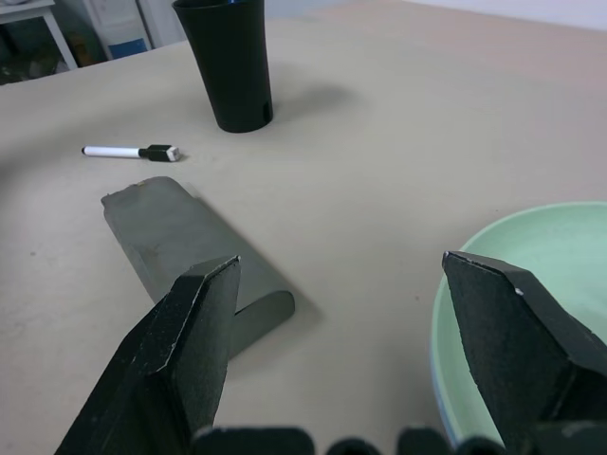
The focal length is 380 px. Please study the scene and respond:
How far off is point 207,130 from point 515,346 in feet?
1.167

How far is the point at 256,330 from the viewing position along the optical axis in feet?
0.604

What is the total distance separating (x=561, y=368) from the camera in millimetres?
60

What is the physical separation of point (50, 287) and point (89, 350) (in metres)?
0.066

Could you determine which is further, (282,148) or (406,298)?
(282,148)

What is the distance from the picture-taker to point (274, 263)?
9.01 inches

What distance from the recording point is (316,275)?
8.60 inches

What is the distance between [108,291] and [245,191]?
119mm

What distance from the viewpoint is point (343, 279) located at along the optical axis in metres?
0.214

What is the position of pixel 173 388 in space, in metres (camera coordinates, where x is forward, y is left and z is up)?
(0.061, 0.021, -0.026)

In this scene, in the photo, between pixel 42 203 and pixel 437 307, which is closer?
pixel 437 307

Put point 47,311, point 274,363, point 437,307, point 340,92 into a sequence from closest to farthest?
point 437,307 → point 274,363 → point 47,311 → point 340,92

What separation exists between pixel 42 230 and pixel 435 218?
0.954ft

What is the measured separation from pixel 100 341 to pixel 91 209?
5.33 inches

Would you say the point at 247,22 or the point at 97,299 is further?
the point at 247,22

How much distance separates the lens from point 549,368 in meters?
0.062

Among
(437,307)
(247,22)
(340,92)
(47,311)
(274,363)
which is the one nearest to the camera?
(437,307)

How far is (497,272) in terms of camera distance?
0.255ft

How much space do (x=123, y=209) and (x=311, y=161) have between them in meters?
0.150

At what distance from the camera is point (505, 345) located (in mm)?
73

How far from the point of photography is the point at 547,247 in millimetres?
190

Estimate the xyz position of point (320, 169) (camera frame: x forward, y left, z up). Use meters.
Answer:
(0.302, -0.017, 0.047)

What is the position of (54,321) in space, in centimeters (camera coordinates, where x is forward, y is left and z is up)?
(21.7, 14.4, -5.6)
